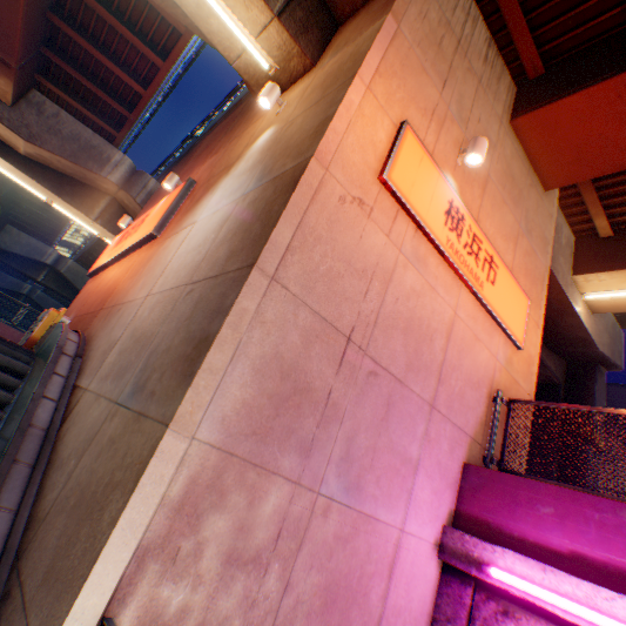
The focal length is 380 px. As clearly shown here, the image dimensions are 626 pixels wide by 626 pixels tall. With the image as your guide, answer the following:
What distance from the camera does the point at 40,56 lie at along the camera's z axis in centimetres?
1258

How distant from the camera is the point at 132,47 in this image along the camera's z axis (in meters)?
11.5

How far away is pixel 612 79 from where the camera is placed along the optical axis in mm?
6496

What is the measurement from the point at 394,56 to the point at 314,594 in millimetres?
6500

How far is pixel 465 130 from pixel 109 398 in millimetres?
6783

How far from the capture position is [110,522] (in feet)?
8.65

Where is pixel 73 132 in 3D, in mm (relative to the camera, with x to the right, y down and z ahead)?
(-9907, -7485, 14914)

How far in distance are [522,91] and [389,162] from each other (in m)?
5.65

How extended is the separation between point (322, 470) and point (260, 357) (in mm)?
1345

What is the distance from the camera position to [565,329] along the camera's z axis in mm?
11902

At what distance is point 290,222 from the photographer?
3.72 m

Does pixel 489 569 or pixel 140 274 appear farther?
pixel 140 274

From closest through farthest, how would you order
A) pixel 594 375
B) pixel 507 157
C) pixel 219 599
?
pixel 219 599 < pixel 507 157 < pixel 594 375

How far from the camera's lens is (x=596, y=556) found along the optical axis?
13.6 feet

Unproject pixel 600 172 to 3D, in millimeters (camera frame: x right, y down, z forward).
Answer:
(6107, -3015, 8005)

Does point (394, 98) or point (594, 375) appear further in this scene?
point (594, 375)

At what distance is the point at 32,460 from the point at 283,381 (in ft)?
9.63

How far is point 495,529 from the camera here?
4879 mm

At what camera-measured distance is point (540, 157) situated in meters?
8.19

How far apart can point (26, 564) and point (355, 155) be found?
16.8ft

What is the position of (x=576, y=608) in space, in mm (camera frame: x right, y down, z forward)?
(2508, 2817, 3805)

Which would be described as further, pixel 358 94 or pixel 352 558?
pixel 358 94

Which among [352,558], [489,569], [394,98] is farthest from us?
[394,98]
